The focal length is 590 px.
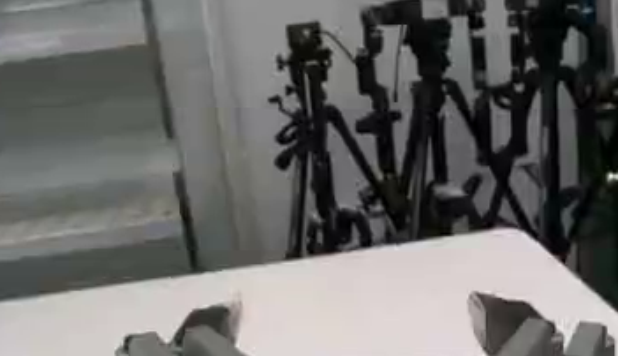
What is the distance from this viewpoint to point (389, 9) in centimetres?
119.6

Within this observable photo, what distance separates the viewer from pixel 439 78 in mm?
1262

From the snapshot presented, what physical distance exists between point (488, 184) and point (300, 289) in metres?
0.907

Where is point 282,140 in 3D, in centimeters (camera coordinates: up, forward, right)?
(8.8, 139.0, -6.1)

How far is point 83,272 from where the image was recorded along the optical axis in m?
1.509

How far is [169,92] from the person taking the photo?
993mm

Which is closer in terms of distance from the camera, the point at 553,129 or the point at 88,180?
the point at 553,129

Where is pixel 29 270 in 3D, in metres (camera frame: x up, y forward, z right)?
(-0.235, 1.514, -0.707)

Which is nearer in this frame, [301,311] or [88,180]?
[301,311]

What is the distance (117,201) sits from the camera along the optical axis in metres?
1.311

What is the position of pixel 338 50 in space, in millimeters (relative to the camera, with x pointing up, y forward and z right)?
(360, 1659, 87)

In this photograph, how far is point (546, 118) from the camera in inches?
48.15

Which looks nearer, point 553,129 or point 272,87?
point 553,129

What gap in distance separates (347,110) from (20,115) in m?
0.836

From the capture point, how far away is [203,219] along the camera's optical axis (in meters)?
1.200

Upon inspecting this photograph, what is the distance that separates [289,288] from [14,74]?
1.146m

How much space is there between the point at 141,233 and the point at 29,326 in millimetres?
519

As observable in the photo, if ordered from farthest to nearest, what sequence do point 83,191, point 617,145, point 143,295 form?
point 83,191
point 617,145
point 143,295

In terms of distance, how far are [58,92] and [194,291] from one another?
1.009 metres

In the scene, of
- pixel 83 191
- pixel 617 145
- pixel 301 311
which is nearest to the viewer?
pixel 301 311

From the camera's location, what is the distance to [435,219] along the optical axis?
4.196 ft

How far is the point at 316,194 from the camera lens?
1145 millimetres

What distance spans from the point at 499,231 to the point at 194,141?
699mm
